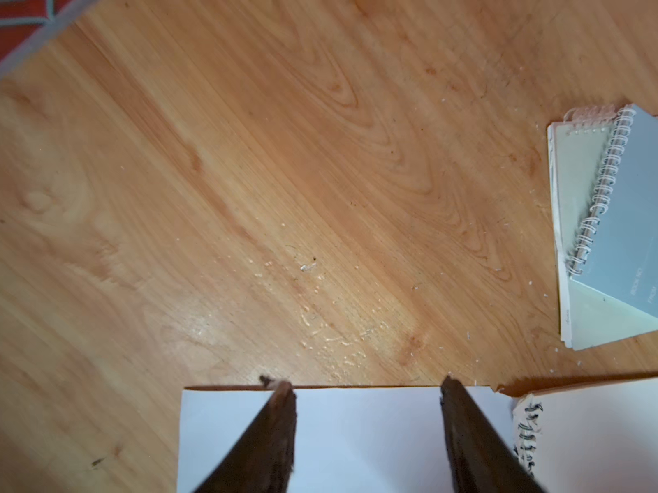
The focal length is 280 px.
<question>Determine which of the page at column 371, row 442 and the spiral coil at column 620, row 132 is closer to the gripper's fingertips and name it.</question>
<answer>page</answer>
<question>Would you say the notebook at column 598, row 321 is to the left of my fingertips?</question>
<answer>no</answer>
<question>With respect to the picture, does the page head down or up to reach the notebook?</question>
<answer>up</answer>
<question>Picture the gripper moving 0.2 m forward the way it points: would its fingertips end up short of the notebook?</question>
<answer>no</answer>
